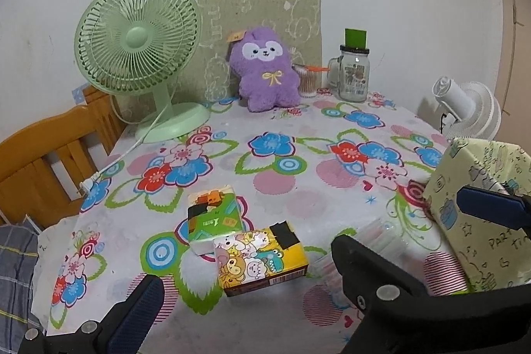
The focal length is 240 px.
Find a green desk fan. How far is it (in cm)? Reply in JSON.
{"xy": [137, 35], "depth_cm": 24.6}
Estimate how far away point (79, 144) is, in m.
0.49
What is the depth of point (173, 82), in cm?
50.7
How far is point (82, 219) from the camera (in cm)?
27.8
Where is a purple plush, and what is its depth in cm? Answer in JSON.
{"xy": [259, 57], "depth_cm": 43.2}
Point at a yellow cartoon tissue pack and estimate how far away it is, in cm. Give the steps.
Position in the image: (266, 257)
Endpoints: (218, 269), (302, 245)
Apparent size = sqrt((302 - 218)**2 + (269 - 245)**2) = 87 px
True size ~ 7.3 cm
Distance from the camera = focal length * true size / apparent size = 240 * 7.3 / 87 = 20.1 cm
